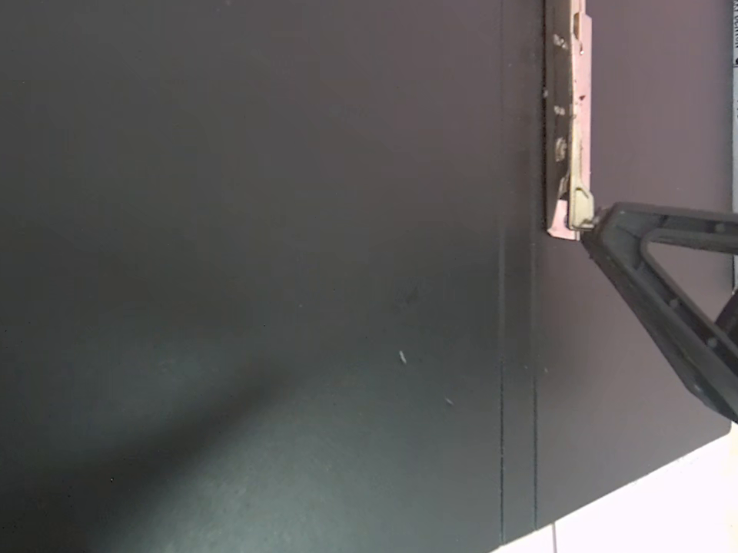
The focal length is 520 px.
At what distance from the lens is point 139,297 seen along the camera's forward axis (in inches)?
3.94

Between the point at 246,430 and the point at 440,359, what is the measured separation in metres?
0.067

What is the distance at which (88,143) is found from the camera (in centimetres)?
9.5

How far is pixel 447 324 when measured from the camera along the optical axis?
162 millimetres

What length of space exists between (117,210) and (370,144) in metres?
0.069

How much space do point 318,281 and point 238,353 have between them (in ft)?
0.088

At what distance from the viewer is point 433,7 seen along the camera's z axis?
162 mm

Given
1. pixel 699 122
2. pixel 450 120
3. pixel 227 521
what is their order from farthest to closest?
pixel 699 122 → pixel 450 120 → pixel 227 521

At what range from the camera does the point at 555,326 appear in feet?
0.673

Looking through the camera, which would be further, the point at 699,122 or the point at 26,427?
the point at 699,122

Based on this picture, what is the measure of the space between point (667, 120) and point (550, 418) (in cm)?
17.9

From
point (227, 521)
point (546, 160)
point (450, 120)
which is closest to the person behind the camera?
point (227, 521)

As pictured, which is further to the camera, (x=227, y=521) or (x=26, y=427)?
(x=227, y=521)

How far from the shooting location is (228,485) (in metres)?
0.111

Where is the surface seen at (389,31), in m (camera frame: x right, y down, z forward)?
(0.005, -0.064, 0.148)

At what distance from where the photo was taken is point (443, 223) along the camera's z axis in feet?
0.531

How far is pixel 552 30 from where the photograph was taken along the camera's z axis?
20.3 centimetres

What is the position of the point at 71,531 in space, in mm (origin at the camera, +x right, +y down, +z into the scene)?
(-54, 43, 91)

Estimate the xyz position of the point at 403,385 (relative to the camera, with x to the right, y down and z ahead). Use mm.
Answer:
(9, 30, 148)

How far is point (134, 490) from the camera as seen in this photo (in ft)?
0.322

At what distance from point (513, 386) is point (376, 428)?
0.219ft

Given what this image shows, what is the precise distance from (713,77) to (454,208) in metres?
0.275

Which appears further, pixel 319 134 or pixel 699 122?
pixel 699 122
